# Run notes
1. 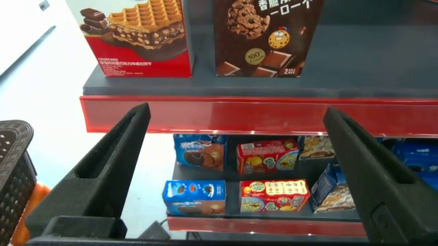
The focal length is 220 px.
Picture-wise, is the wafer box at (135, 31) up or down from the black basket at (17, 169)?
up
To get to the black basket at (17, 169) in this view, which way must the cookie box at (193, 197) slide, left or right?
left
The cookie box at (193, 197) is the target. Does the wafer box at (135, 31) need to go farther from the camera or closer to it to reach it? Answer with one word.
farther
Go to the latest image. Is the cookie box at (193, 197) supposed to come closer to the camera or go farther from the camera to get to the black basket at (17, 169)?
closer
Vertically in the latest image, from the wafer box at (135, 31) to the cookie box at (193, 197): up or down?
down
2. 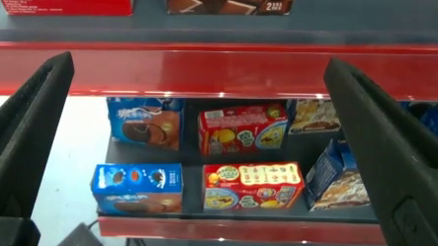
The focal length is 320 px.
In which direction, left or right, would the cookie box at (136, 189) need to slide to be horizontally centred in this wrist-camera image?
right
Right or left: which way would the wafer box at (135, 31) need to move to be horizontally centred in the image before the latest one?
right
